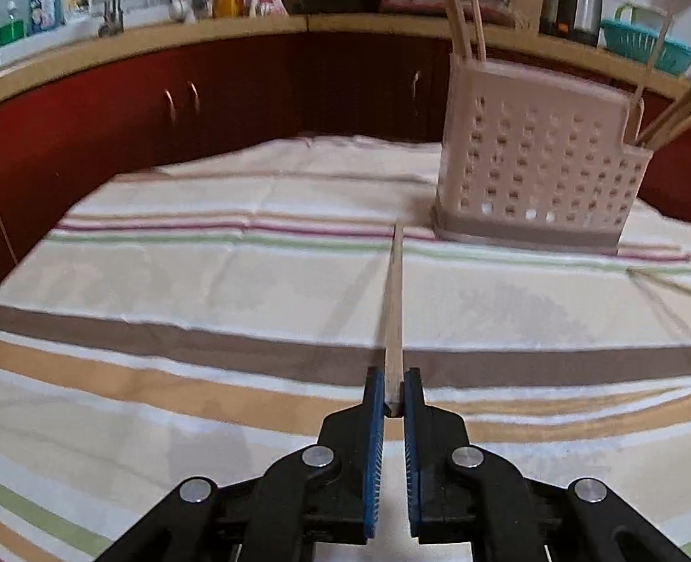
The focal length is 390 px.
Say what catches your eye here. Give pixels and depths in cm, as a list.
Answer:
- utensil basket (542, 178): 26.9 cm

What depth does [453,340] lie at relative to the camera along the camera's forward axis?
0.23 m

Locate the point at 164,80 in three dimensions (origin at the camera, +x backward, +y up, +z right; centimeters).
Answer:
(-61.2, 36.9, -34.8)

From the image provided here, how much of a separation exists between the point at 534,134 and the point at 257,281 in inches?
8.90

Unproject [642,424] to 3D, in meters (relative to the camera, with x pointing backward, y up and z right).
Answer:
(-0.166, -0.083, 0.167)

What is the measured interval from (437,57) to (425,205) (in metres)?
0.54

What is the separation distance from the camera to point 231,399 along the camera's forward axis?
0.635ft

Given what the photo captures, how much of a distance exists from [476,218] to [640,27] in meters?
0.85

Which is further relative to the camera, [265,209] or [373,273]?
[265,209]

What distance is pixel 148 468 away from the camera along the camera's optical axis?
0.518 ft

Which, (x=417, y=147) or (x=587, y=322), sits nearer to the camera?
(x=587, y=322)

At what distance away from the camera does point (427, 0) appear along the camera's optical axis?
29.71 inches

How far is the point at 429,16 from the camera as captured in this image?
0.76 metres

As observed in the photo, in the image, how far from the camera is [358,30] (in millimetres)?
772

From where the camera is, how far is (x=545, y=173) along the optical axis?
0.874 feet

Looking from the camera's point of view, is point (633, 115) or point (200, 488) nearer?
point (200, 488)

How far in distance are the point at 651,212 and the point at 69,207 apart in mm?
877

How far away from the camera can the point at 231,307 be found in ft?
0.82
